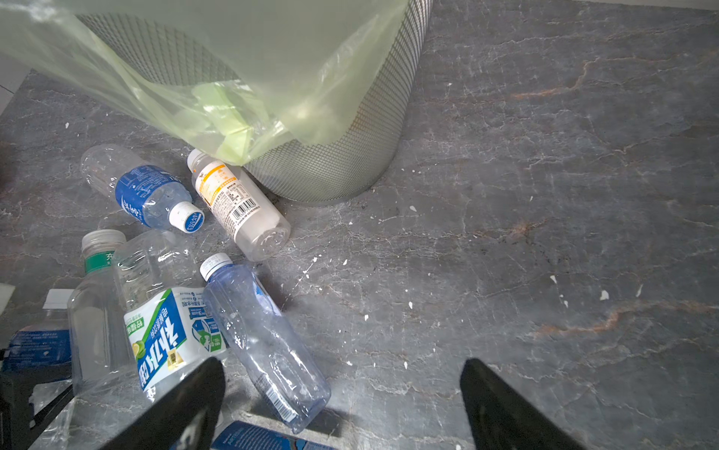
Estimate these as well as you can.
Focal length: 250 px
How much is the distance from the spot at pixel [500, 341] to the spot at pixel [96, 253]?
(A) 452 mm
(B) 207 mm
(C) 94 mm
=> (A)
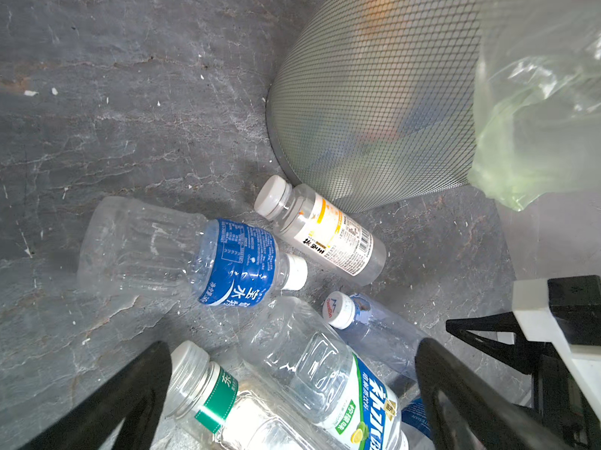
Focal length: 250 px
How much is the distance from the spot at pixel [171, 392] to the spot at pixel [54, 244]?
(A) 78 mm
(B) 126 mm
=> (B)
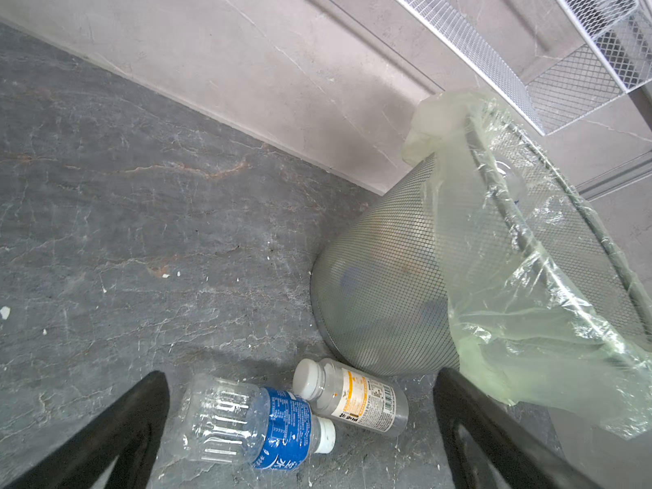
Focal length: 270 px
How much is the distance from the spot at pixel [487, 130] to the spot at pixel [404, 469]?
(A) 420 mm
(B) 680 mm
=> (A)
